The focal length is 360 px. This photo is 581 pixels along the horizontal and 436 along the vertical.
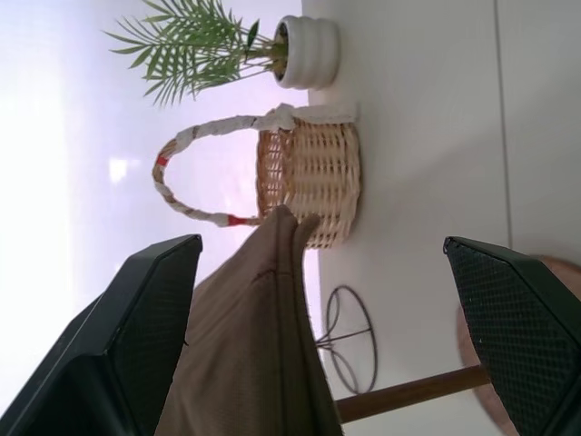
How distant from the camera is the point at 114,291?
0.07 m

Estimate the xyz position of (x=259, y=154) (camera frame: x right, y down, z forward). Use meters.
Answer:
(-0.050, -0.109, 0.588)

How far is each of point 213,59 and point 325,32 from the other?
0.526 feet

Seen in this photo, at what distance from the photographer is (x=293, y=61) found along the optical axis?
49.1 cm

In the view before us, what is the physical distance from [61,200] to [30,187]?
0.05 metres

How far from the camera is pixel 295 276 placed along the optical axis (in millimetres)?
103

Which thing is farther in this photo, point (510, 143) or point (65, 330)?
point (510, 143)

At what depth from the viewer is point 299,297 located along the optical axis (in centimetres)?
9.9

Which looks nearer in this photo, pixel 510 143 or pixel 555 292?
pixel 555 292

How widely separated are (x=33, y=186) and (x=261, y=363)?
0.70m

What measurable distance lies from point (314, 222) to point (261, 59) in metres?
0.47

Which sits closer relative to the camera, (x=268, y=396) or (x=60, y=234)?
(x=268, y=396)

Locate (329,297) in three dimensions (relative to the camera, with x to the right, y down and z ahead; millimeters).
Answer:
(67, 127, 595)

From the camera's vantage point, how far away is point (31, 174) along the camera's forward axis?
2.034ft

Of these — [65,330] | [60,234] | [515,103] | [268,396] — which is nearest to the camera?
[65,330]

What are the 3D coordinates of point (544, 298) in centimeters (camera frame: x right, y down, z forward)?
(4.7, 1.4, 6.6)

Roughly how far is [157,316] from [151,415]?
19 mm

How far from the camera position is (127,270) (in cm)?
7.3

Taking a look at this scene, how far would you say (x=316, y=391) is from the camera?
0.08 meters

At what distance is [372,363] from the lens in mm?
474

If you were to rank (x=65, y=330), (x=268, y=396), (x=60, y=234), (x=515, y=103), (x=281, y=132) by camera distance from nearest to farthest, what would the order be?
1. (x=65, y=330)
2. (x=268, y=396)
3. (x=515, y=103)
4. (x=281, y=132)
5. (x=60, y=234)

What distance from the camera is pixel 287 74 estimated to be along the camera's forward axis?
50.5 cm
